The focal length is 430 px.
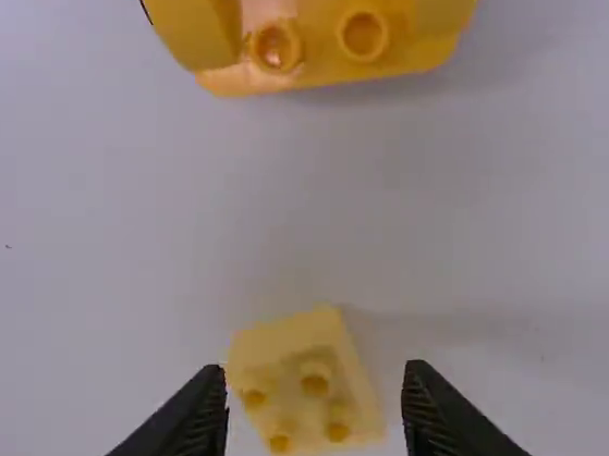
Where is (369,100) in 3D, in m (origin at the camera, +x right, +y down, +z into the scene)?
(0.015, -0.030, 0.101)

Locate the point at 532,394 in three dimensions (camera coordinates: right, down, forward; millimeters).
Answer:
(70, 51, 128)

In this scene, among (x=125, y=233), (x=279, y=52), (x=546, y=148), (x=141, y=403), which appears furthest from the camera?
(x=141, y=403)

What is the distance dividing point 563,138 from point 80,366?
0.16 metres

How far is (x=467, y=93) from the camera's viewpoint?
3.84 inches

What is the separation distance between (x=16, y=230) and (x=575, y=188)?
6.01 inches

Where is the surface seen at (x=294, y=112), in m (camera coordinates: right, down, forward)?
(-0.002, -0.028, 0.104)

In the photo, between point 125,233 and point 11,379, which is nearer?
point 125,233

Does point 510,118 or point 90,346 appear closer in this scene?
point 510,118

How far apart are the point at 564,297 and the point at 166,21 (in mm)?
116

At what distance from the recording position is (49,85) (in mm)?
108

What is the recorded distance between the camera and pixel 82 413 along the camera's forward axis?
0.15 meters

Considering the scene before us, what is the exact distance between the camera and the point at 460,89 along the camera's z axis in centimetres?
9.7

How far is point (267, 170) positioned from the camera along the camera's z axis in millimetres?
110

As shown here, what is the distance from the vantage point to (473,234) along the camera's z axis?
0.362 ft

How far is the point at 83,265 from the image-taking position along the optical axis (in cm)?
12.8

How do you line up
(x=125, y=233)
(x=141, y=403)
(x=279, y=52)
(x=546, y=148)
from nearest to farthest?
1. (x=279, y=52)
2. (x=546, y=148)
3. (x=125, y=233)
4. (x=141, y=403)

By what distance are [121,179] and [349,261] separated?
2.58 inches

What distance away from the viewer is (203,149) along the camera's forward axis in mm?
110

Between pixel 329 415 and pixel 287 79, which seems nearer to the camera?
pixel 287 79

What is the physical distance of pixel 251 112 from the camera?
105 millimetres

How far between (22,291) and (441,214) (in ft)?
0.42

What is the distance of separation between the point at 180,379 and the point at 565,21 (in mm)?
144
